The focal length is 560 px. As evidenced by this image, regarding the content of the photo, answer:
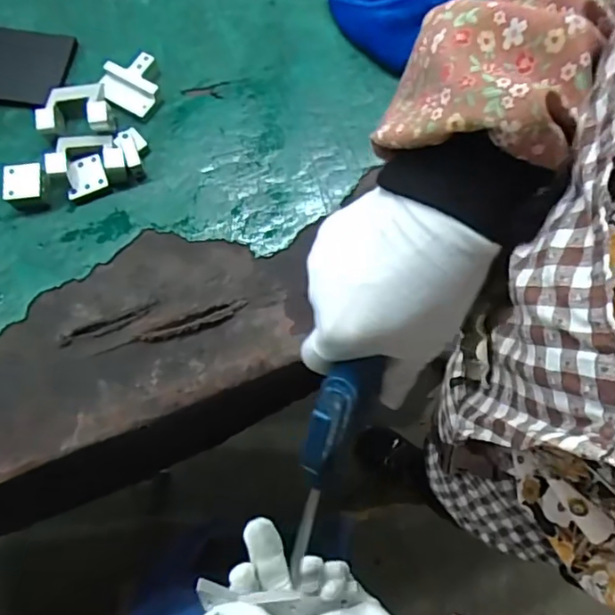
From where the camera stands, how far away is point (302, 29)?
0.597 meters

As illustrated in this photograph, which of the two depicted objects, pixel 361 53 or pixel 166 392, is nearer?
pixel 166 392

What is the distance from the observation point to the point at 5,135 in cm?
57.6

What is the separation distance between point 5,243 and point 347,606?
0.441m

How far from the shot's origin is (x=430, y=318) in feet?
0.862

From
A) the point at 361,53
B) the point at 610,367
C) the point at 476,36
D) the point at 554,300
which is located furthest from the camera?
the point at 361,53

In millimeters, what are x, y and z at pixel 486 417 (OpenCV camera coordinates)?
(85, 52, 267)

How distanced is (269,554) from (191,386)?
16.6 centimetres

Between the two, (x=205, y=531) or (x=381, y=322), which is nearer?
(x=381, y=322)

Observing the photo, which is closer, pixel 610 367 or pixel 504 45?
pixel 610 367

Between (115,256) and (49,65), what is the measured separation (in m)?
0.234

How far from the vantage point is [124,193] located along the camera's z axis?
1.797 ft

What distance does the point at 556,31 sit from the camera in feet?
0.751

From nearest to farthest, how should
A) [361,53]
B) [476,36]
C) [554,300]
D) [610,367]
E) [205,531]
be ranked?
1. [610,367]
2. [554,300]
3. [476,36]
4. [361,53]
5. [205,531]

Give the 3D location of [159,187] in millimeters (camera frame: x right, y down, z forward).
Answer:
(-145, -118, 555)

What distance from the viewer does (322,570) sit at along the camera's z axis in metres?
0.352

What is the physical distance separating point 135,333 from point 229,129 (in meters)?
0.226

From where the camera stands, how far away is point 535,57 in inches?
9.30

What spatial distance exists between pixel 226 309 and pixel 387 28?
0.329 meters

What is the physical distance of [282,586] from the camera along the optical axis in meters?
0.385

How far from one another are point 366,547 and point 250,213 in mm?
837

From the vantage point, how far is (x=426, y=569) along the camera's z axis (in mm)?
1129

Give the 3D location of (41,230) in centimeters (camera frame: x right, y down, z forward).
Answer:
(-25.6, -7.4, 54.2)
